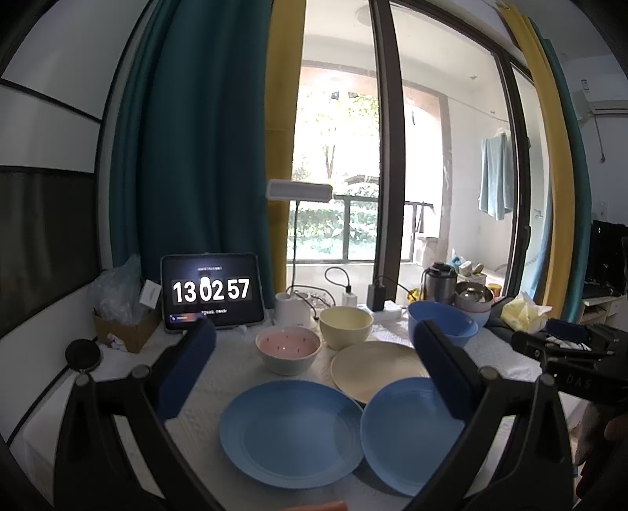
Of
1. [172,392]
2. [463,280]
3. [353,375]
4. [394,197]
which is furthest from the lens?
[394,197]

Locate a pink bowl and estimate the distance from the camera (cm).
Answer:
(287, 350), 45.6 cm

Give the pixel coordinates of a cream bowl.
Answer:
(345, 326)

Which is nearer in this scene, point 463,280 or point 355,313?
point 355,313

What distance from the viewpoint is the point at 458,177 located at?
2177 millimetres

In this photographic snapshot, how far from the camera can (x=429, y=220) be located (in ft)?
7.824

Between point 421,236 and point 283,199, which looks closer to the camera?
point 283,199

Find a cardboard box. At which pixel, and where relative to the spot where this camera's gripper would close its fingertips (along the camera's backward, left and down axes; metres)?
(125, 330), offset (-0.215, 0.363, 0.115)

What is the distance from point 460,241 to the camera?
233.0cm

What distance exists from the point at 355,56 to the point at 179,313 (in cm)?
255.7

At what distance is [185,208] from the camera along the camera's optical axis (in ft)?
1.737

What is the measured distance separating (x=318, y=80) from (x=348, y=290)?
216.5 centimetres

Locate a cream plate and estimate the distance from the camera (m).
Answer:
[373,370], 0.412 m

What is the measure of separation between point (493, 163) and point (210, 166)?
2.105m

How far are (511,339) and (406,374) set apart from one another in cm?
31.6

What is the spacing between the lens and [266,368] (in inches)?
15.89

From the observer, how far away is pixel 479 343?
45.2 centimetres

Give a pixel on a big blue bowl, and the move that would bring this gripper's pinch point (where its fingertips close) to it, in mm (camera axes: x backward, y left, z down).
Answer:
(444, 320), offset (-355, -307, 121)

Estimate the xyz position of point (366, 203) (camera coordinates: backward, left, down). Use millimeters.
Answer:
(-2232, -519, -481)

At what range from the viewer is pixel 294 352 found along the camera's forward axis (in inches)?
17.87

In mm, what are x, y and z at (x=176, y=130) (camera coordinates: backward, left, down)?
(-469, 336, -304)

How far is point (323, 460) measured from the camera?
212mm
